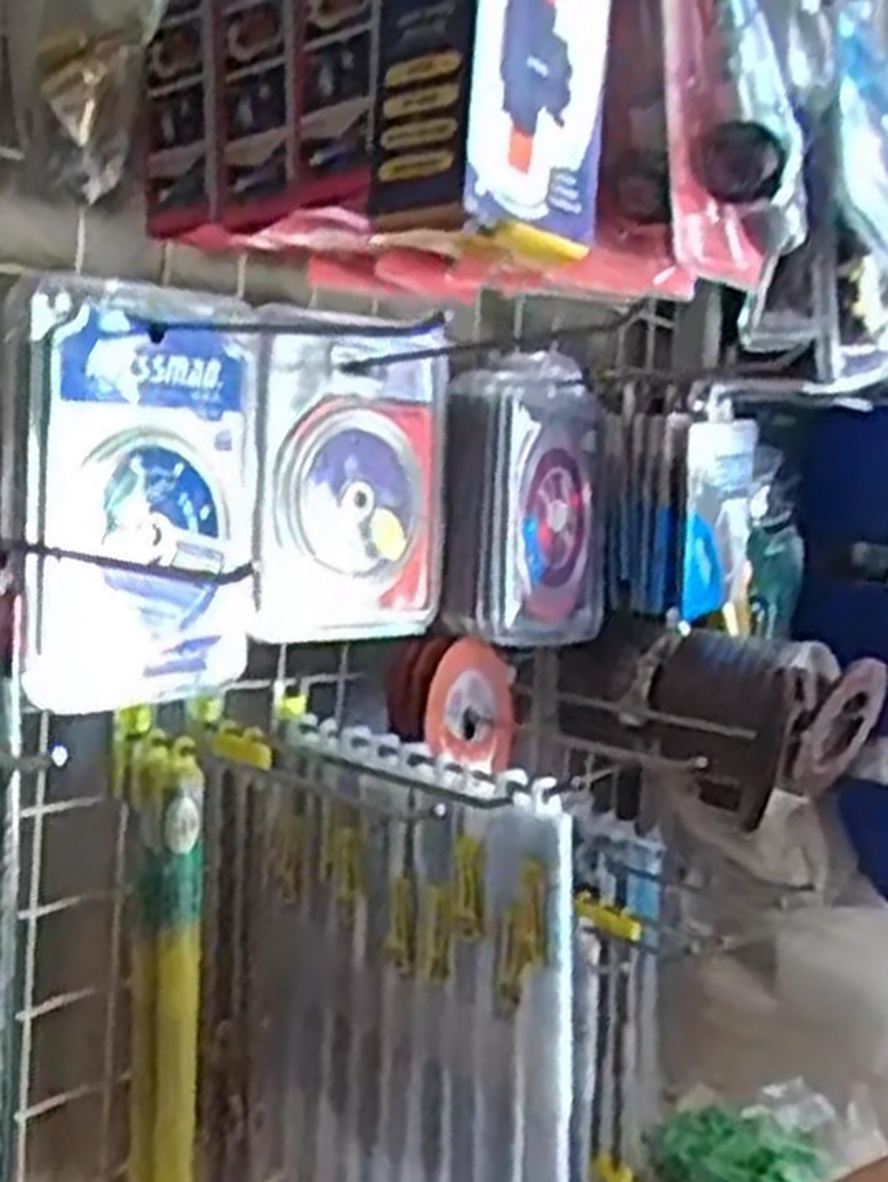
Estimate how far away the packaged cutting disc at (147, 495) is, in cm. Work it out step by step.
Edges: (132, 281), (123, 709)
Physical size ≈ 20.5 cm
Size in the image = √((132 − 123)² + (709 − 281)²) = 428 px
Focal length ≈ 1310 px
Depth = focal length × physical size / size in the image = 1310 × 20.5 / 428 = 62.7 cm
